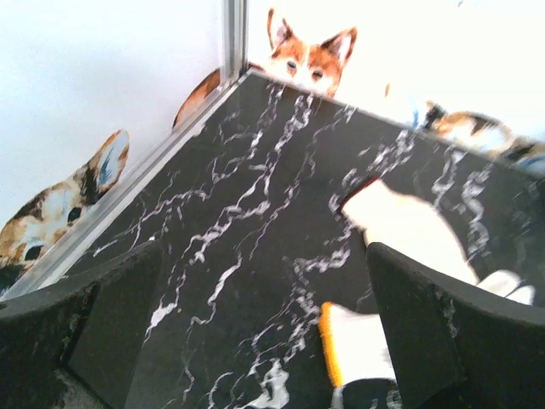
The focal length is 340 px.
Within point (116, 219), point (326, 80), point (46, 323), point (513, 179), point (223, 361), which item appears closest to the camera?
point (46, 323)

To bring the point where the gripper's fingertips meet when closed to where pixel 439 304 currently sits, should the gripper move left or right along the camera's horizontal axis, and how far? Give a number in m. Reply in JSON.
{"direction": "right", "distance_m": 0.047}

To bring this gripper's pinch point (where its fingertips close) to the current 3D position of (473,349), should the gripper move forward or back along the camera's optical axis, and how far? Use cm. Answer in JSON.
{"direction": "back", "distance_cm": 7.6}

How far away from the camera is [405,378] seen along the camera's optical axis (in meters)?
0.109

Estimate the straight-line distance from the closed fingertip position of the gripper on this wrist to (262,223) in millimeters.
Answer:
240

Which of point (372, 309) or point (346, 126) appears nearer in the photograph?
point (372, 309)

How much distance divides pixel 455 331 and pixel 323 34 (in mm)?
518

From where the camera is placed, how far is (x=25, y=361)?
6.7 centimetres

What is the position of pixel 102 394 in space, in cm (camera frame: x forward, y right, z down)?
(9.7, -4.8, 5.5)

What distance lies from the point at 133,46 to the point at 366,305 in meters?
0.388

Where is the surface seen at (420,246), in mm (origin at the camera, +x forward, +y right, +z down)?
(364, 169, 43)

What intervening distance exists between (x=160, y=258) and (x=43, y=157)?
268mm

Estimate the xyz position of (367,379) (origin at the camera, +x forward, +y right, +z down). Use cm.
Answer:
(29.9, 9.2, 15.5)

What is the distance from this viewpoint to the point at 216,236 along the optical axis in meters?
0.375

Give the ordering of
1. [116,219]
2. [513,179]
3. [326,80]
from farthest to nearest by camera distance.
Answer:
[326,80] → [513,179] → [116,219]

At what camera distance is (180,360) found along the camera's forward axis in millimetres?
298

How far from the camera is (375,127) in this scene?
504 mm

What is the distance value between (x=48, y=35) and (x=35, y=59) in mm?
24

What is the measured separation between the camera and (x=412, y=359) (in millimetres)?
105

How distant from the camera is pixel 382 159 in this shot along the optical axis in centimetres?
46.5

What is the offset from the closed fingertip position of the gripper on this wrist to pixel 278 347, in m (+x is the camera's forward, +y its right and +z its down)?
(0.161, 0.012, 0.112)

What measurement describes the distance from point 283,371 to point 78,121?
331 mm

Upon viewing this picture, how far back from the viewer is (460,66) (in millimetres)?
453

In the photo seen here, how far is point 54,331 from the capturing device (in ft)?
0.249

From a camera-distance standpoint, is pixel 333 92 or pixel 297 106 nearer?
pixel 297 106

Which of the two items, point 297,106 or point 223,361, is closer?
point 223,361

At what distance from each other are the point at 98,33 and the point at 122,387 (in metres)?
0.348
